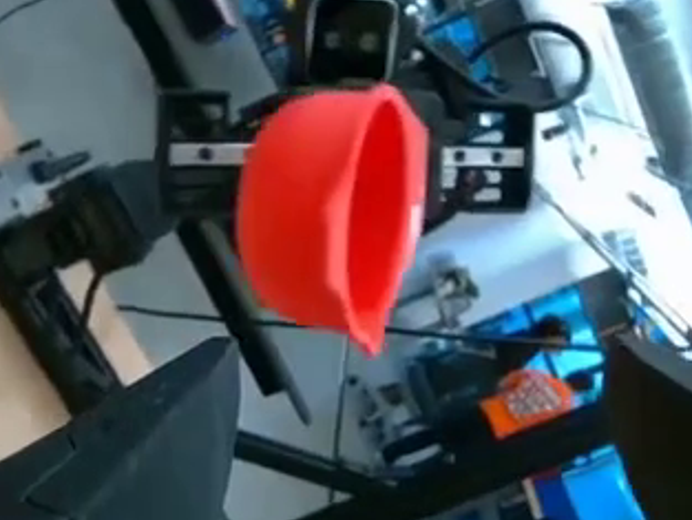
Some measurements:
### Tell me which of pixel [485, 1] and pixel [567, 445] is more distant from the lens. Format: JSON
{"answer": "pixel [485, 1]"}

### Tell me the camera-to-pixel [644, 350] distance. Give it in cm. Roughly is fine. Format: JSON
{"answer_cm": 10}

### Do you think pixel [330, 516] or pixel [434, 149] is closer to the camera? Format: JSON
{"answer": "pixel [434, 149]"}

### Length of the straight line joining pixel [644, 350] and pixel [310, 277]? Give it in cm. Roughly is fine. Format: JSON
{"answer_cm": 7}

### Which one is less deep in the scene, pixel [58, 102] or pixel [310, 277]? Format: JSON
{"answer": "pixel [310, 277]"}

